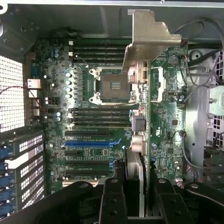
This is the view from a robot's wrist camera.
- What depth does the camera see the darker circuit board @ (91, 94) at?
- Approx. 0.371 m.
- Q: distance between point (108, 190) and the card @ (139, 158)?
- Approx. 0.044 m.
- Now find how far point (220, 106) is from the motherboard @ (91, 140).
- Approx. 0.244 m.
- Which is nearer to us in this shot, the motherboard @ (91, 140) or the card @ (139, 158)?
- The card.
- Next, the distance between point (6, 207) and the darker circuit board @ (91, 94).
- Approx. 0.229 m.
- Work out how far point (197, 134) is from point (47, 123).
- Approx. 0.314 m.
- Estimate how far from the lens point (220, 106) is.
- Approx. 0.283 m.
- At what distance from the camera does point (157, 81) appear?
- Approx. 0.364 m.
